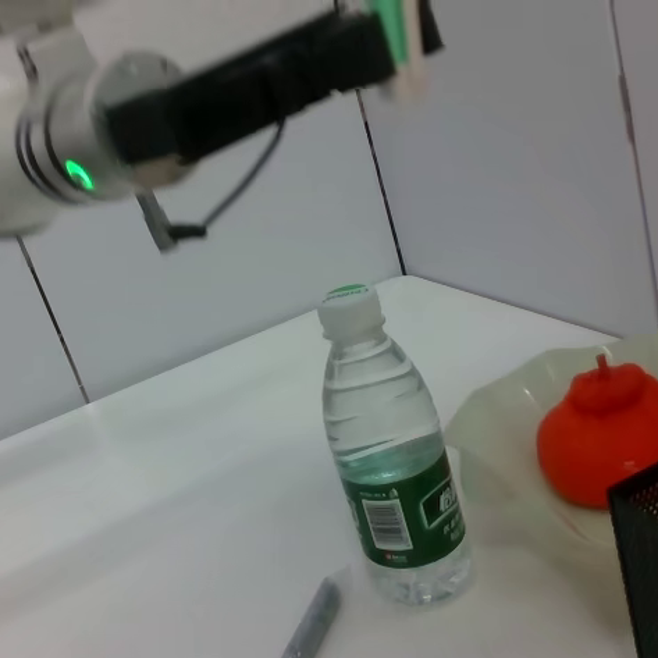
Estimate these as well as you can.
How wide is the bottle @ x=388, y=475 from the gripper's point of view? Tell me briefly.
5.8 cm, roughly.
How long is the bottle @ x=388, y=475 at its longest point? Tell me briefly.
About 17.9 cm.
Need depth of the glue stick @ x=310, y=628 from the camera. Tell me briefly.
Roughly 45.7 cm from the viewpoint.
From where the camera stands, is the plate @ x=500, y=438 or the bottle @ x=388, y=475 closer? Tell me briefly.
The bottle, it seems.
what is distance of the orange @ x=616, y=433 to the camera
Tell me briefly.
The camera is 48.1 cm from the orange @ x=616, y=433.
